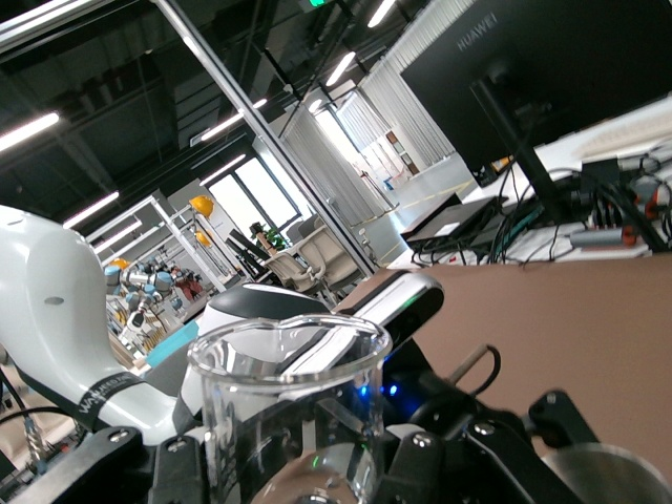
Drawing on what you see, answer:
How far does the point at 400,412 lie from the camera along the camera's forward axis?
225 mm

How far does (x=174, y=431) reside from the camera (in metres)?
0.387

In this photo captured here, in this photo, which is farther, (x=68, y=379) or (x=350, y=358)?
(x=68, y=379)

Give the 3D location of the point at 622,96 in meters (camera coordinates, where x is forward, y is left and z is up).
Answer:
(0.681, -0.480, 0.267)

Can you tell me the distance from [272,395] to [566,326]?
54.9 cm

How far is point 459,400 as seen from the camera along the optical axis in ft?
0.707

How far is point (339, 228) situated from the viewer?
1.338m

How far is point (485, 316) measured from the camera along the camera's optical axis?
2.255ft

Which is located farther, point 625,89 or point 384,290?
point 625,89

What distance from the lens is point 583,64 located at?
2.264 feet

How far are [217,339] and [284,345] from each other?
0.068ft

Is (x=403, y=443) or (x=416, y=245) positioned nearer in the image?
(x=403, y=443)

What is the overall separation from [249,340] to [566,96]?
2.723 feet

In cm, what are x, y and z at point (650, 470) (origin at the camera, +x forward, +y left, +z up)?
(14.3, -11.1, -7.7)

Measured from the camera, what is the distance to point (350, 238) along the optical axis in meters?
1.339

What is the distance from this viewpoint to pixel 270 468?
0.304ft

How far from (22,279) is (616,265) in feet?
2.442

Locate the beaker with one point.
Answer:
[289, 410]
